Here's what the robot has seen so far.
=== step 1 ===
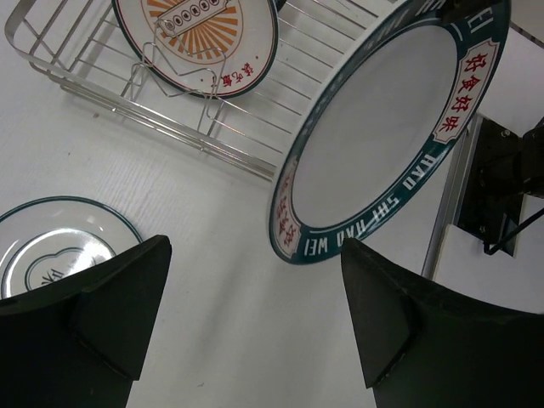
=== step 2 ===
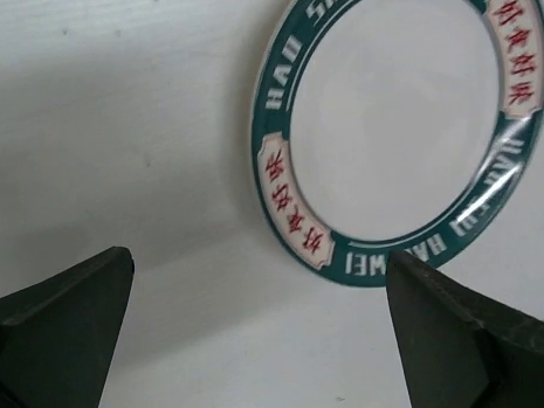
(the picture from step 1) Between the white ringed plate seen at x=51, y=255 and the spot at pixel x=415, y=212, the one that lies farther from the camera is the spot at pixel x=415, y=212.
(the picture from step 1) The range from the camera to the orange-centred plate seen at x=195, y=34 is 36.3 centimetres.
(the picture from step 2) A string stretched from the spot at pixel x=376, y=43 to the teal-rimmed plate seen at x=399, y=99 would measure 3.2 centimetres.
